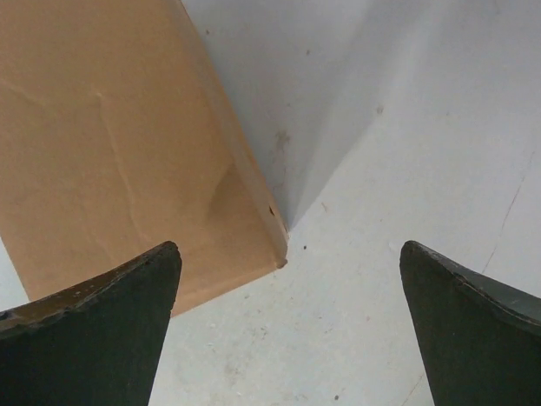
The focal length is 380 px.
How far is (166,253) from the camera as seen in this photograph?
0.137 m

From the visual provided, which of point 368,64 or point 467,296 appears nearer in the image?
point 467,296

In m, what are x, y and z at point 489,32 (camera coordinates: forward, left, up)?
(0.250, -0.152, 0.118)

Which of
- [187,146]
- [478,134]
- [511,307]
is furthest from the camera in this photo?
[478,134]

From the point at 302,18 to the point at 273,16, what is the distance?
0.80 inches

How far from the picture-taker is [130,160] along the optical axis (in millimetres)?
172

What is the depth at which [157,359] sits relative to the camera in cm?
12.9

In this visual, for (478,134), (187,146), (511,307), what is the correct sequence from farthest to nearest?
(478,134), (187,146), (511,307)

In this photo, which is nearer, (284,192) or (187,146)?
(187,146)

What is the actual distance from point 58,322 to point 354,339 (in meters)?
0.225

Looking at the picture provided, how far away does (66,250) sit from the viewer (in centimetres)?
17.6

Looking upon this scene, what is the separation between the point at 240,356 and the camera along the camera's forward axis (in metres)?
0.271

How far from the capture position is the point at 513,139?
25.0 centimetres

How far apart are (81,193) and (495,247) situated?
0.259 m

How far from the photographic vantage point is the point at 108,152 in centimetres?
17.3

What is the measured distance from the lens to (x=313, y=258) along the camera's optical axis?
265mm

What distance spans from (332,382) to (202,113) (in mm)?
208

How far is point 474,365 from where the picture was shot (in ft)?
0.278

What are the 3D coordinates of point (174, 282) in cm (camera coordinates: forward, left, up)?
(14.5, 3.7, -3.0)

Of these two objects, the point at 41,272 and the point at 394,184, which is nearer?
the point at 41,272

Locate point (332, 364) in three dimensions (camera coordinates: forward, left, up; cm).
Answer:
(26.5, -4.4, -11.6)

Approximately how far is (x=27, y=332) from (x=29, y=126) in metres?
0.140

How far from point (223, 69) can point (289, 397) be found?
0.789 ft
